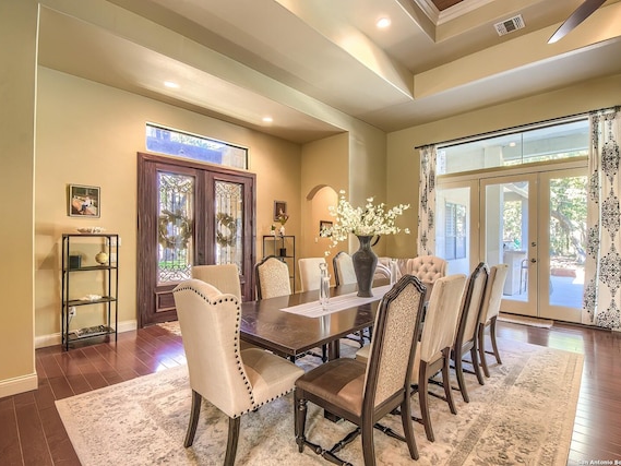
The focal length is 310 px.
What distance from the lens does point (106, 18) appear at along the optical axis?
9.70 feet

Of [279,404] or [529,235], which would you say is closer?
[279,404]

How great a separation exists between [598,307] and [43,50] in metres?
7.33

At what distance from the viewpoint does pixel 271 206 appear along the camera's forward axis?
613cm

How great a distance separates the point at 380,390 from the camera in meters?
1.58

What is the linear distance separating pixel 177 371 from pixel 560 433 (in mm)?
3061

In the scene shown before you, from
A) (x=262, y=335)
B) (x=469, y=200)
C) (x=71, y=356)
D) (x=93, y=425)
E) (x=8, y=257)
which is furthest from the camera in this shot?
(x=469, y=200)

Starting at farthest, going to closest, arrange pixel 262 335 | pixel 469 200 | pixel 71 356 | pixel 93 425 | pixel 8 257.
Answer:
pixel 469 200 > pixel 71 356 > pixel 8 257 > pixel 93 425 > pixel 262 335

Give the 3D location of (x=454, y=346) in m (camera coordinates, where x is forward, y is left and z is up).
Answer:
(2.35, -1.11, -0.87)

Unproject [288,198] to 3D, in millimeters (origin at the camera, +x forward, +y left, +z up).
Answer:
(6404, 430, 710)

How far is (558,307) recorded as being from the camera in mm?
4600

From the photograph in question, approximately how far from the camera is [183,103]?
4697 mm

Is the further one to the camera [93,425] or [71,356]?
[71,356]

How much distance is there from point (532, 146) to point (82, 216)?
656 centimetres

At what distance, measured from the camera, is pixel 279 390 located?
177cm

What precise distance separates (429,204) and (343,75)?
2.85 meters

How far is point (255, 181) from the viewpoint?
5856 millimetres

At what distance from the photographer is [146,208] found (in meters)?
4.53

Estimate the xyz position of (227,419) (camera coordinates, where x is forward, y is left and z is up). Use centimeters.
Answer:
(223, 58, -131)

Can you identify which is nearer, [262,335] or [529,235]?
[262,335]

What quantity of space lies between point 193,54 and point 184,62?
16 centimetres

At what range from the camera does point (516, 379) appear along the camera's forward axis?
108 inches

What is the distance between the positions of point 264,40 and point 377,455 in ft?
12.8
